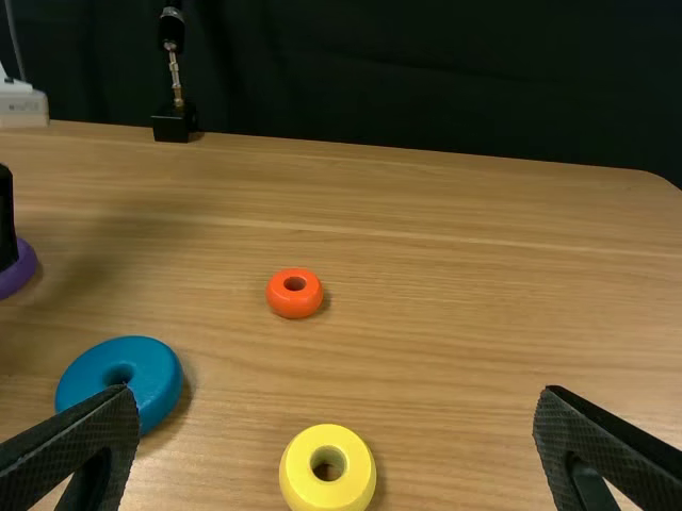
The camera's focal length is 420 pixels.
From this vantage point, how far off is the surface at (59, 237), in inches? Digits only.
14.7

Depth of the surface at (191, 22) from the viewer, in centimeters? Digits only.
63.6

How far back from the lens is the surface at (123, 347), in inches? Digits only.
10.0

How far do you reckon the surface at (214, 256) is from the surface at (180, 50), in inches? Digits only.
13.6

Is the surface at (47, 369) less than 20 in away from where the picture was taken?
yes

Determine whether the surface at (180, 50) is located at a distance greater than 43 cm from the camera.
yes

